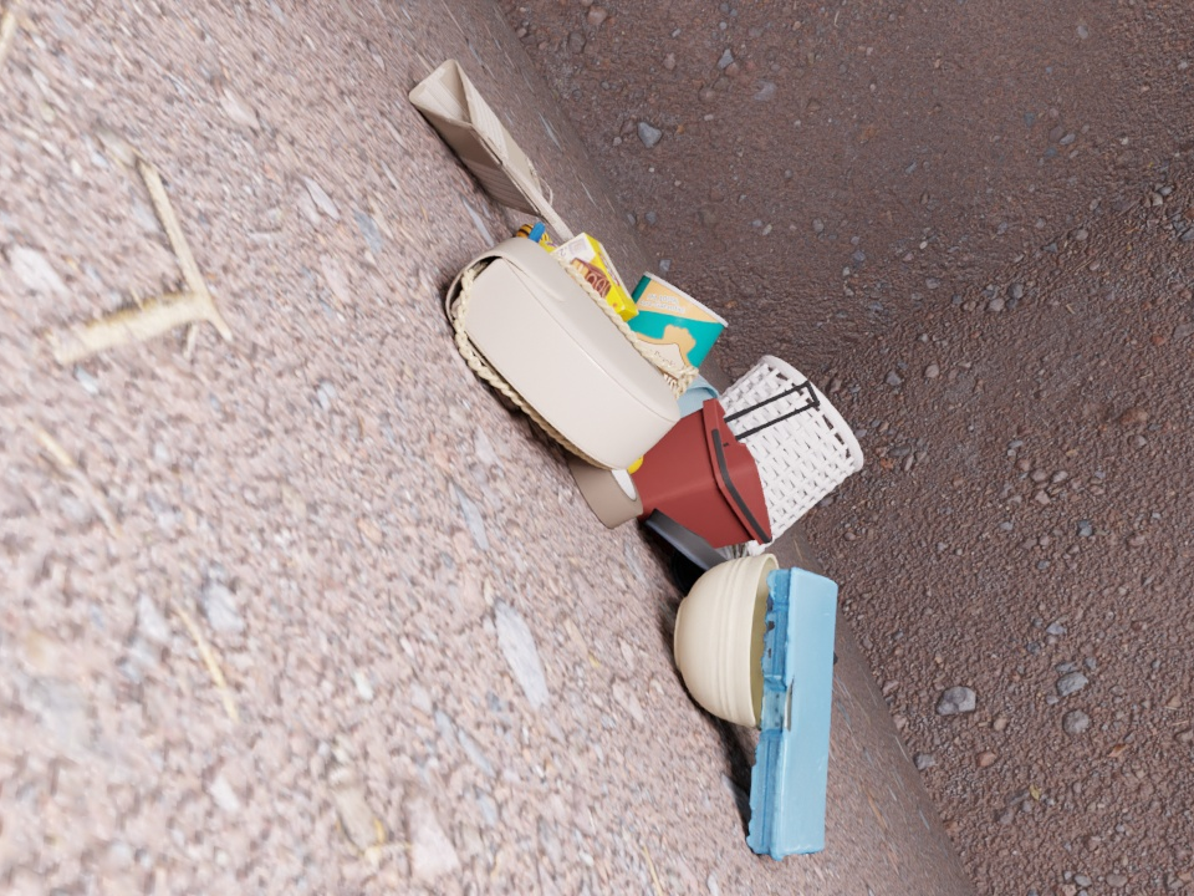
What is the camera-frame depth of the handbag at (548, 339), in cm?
93.6
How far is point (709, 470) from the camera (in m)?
1.12
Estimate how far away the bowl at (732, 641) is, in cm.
98.5
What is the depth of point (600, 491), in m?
1.01
